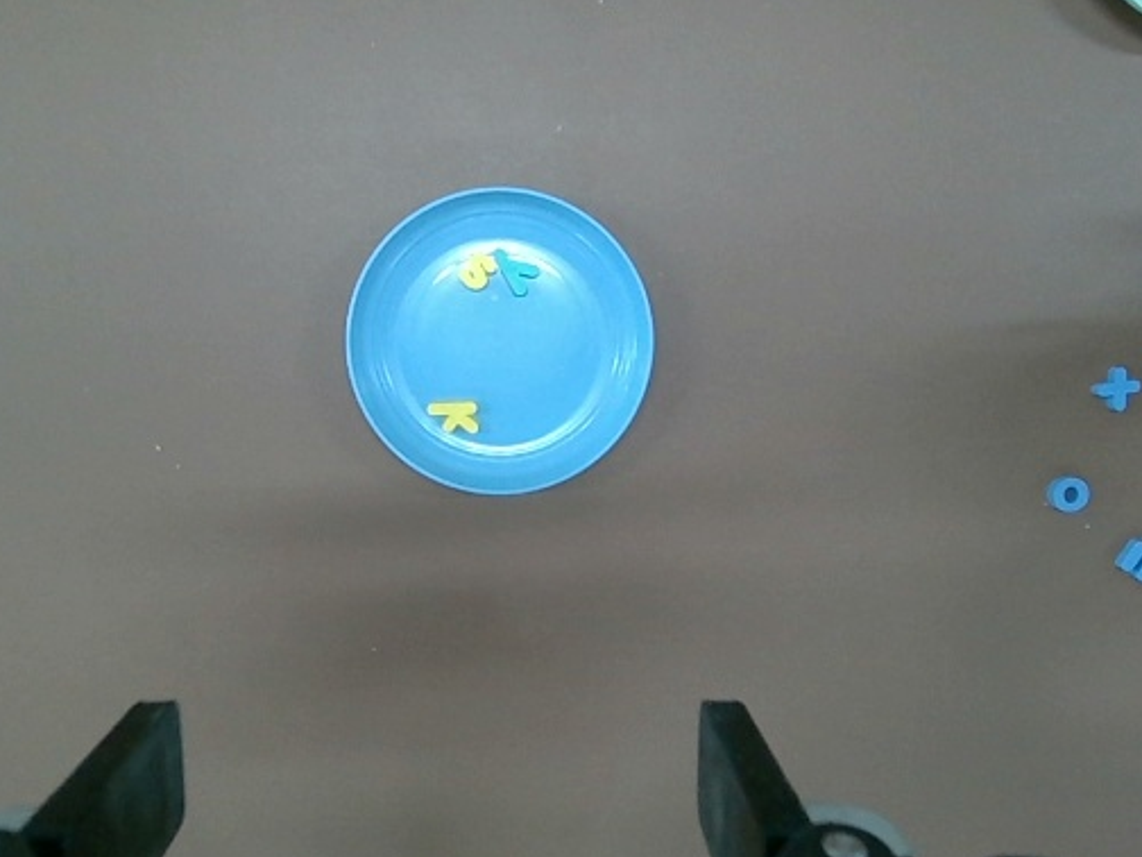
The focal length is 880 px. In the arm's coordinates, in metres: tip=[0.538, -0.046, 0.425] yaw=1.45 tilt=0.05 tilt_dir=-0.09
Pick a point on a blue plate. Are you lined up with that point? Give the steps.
Blue plate: pixel (499, 323)
Spot straight below the gripper: (482, 395)
Offset right in the image ≈ 0.011 m
Offset up in the image ≈ 0.048 m
Image right, in the arm's axes = (cos(yaw), sin(yaw)) = (cos(1.45), sin(1.45)) = (0.121, 0.993)
Image up, in the arm's axes = (-sin(yaw), cos(yaw)) = (-0.993, 0.121)
Move = offset right × image right + offset up × image up = 0.011 × (0.121, 0.993) + 0.048 × (-0.993, 0.121) = (-0.046, 0.017) m
New position = tip + move = (0.538, -0.046) + (-0.046, 0.017) = (0.492, -0.029) m
Distance to move = √((-0.046)² + 0.017²) = 0.049 m
Lined up (within 0.02 m)? 0.049 ≥ 0.02, so no
